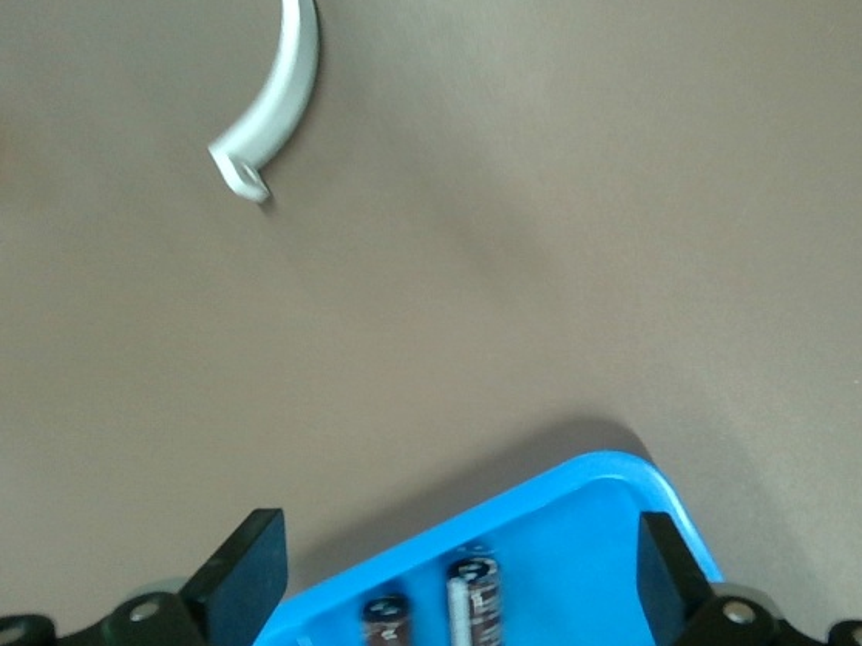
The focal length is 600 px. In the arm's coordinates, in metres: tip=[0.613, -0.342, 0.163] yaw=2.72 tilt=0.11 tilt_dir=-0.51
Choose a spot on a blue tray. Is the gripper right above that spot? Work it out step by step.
Blue tray: pixel (561, 533)
Spot straight below the gripper: (513, 406)
Offset right in the image ~ 0.026 m
Offset up in the image ~ -0.073 m
Image right, in the arm's axes = (cos(yaw), sin(yaw)) = (cos(2.72), sin(2.72)) = (-0.912, 0.409)
Image up, in the arm's axes = (-sin(yaw), cos(yaw)) = (-0.409, -0.912)
Move = offset right * image right + offset up * image up = 0.026 * (-0.912, 0.409) + (-0.073) * (-0.409, -0.912) = (0.006, 0.077) m
Goal = tip + move = (0.613, -0.342) + (0.006, 0.077) = (0.619, -0.265) m
Distance to move = sqrt(0.006**2 + 0.077**2) = 0.077 m
Lined up (within 0.02 m)? 0.077 >= 0.02, so no
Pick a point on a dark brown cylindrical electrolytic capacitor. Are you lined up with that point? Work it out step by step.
Dark brown cylindrical electrolytic capacitor: pixel (386, 615)
Spot straight below the gripper: (513, 406)
Offset right in the image ~ -0.070 m
Offset up in the image ~ -0.113 m
Image right, in the arm's axes = (cos(yaw), sin(yaw)) = (cos(2.72), sin(2.72)) = (-0.912, 0.409)
Image up, in the arm's axes = (-sin(yaw), cos(yaw)) = (-0.409, -0.912)
Move = offset right * image right + offset up * image up = -0.070 * (-0.912, 0.409) + (-0.113) * (-0.409, -0.912) = (0.110, 0.074) m
Goal = tip + move = (0.613, -0.342) + (0.110, 0.074) = (0.723, -0.268) m
Distance to move = sqrt(0.110**2 + 0.074**2) = 0.133 m
Lined up (within 0.02 m)? 0.133 >= 0.02, so no
